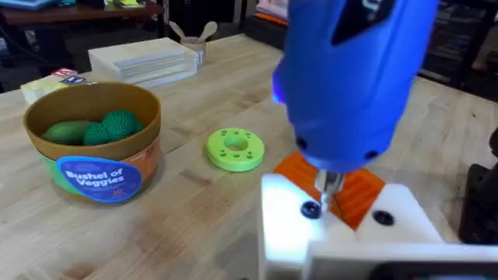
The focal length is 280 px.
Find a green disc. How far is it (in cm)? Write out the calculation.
Location: (234, 146)
Edges: (206, 149), (264, 149)
Apparent size = 264 - 206 = 58 px
True size: about 8.7 cm
Depth = focal length * true size / apparent size = 280 * 8.7 / 58 = 42.0 cm
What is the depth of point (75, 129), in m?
0.323
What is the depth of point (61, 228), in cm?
30.9
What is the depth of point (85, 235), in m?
0.306
